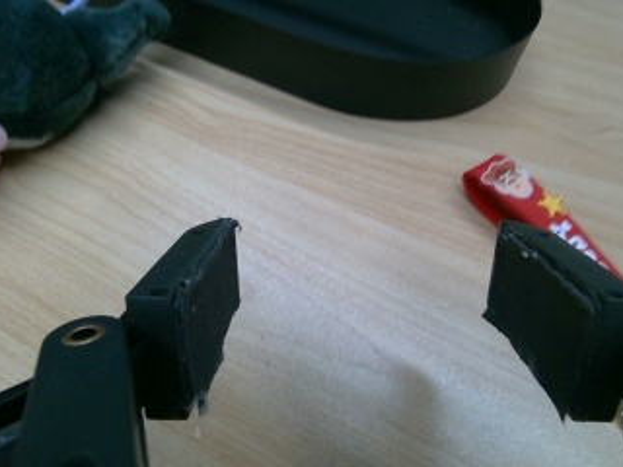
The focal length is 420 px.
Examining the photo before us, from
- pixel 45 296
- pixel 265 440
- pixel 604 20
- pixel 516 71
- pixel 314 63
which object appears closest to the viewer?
pixel 265 440

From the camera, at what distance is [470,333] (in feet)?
0.424

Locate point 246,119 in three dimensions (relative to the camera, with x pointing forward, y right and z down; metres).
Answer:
(0.182, -0.028, -0.049)

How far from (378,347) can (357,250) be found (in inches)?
1.38

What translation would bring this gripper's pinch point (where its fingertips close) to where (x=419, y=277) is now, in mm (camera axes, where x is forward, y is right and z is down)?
(29, 22, 8)

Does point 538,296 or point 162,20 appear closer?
point 538,296

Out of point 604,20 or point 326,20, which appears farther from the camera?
point 604,20

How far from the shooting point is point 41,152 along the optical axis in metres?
0.163

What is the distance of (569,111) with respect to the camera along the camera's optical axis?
201 mm

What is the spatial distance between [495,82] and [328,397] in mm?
158

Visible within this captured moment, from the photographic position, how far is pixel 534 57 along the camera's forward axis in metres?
0.229

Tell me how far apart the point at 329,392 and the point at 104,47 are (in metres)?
0.148

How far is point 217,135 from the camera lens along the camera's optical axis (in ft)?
0.575

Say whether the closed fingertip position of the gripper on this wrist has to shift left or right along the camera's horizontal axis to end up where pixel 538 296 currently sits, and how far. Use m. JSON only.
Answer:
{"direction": "right", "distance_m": 0.030}

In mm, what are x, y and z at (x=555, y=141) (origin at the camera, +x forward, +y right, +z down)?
(187, 111, -42)

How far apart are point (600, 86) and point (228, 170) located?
199 millimetres

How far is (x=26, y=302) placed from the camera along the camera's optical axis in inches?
5.02

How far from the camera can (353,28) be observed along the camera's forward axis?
226 millimetres

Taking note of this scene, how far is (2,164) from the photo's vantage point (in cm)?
15.9

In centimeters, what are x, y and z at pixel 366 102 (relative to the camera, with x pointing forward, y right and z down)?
(18.1, 2.4, -5.6)

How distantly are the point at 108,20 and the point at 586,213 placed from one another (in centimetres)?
20.2

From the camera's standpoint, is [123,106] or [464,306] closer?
[464,306]

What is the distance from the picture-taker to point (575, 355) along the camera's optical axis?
2.70 inches

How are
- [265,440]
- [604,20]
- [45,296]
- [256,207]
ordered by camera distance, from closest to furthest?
1. [265,440]
2. [45,296]
3. [256,207]
4. [604,20]

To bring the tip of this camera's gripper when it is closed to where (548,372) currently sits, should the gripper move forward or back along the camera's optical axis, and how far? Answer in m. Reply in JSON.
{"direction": "back", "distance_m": 0.036}

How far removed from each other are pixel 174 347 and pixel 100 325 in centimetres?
1.2

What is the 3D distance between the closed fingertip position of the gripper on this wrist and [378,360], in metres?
0.033
